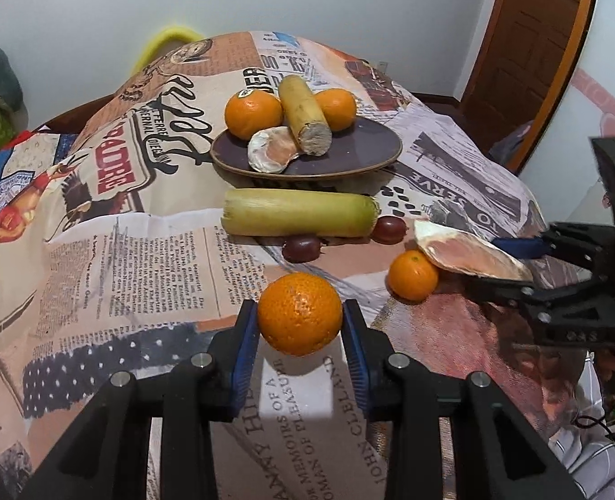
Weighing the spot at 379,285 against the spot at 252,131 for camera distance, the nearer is the spot at 379,285.
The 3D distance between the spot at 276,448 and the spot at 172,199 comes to 194 millimeters.
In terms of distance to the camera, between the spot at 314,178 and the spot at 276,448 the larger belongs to the spot at 314,178.
